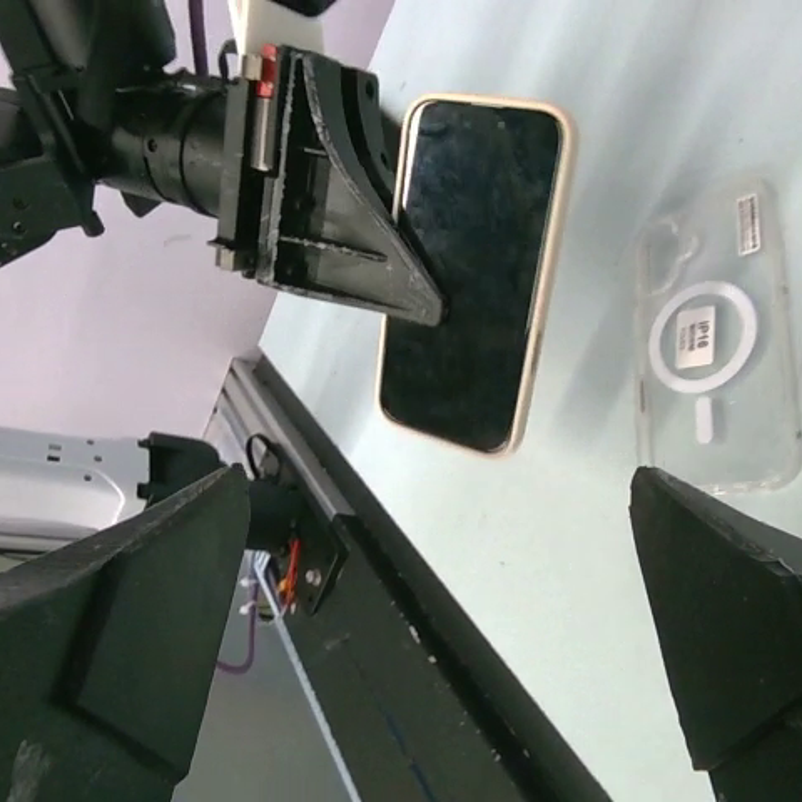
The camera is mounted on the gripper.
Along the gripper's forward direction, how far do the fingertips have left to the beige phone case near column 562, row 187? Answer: About 145 millimetres.
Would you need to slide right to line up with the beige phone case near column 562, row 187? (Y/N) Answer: Y.
